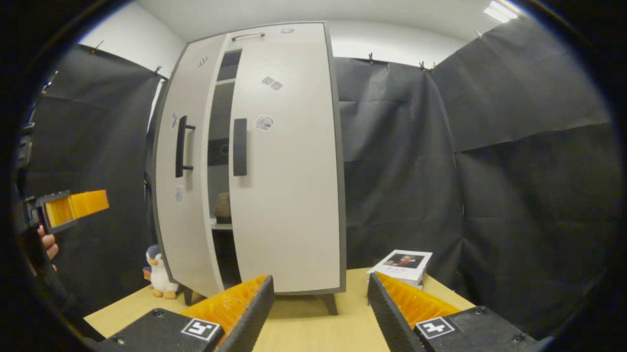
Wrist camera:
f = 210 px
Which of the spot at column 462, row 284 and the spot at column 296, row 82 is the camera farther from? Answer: the spot at column 462, row 284
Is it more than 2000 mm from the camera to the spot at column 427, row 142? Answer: nope
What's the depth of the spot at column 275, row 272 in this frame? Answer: 433 mm
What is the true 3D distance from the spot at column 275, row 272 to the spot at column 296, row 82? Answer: 549 mm
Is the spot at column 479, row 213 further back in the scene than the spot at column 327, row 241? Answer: yep
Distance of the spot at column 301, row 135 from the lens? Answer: 480 mm
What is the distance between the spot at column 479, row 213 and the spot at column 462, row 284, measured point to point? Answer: 543 mm
